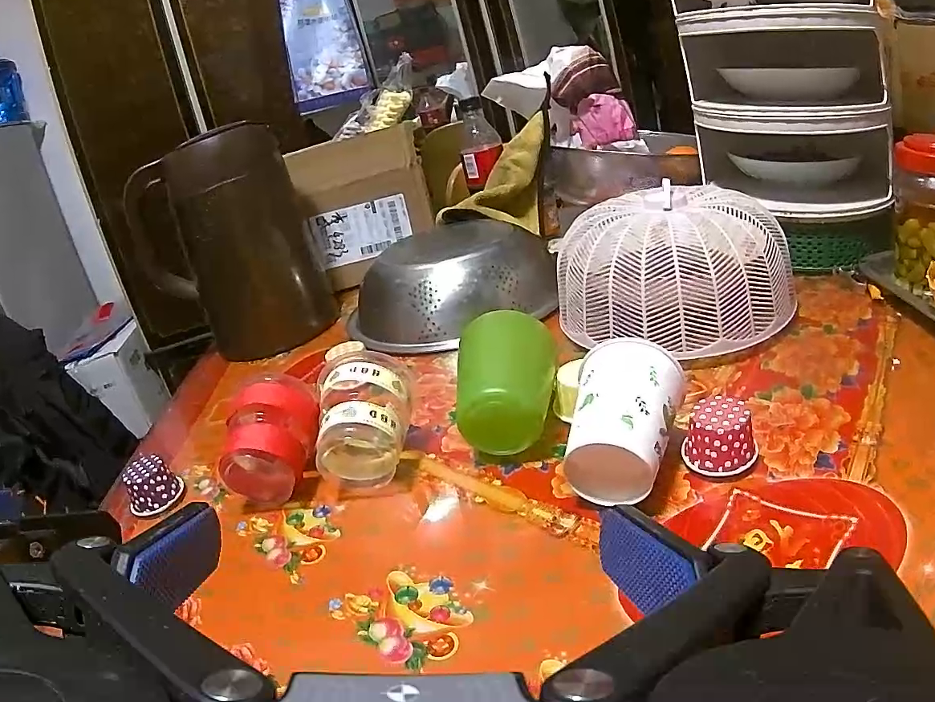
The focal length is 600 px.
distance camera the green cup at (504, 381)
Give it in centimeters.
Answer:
It's roughly 36.2 centimeters from the lens.
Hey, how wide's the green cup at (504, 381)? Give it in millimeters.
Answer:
Roughly 62 millimeters.
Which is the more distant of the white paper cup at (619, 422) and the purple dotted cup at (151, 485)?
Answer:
My answer is the purple dotted cup.
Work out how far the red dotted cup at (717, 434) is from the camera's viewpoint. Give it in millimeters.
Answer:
It's roughly 299 millimeters from the lens.
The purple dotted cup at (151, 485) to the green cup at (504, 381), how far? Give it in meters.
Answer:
Looks like 0.273 meters.
